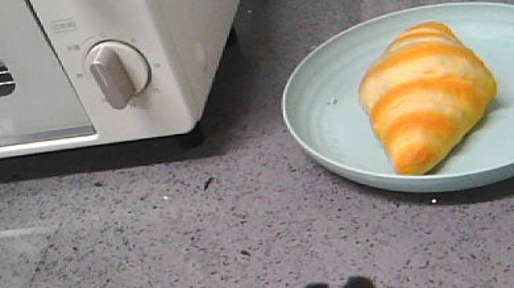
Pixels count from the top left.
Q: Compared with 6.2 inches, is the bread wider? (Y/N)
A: N
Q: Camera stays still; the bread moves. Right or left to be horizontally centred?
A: left
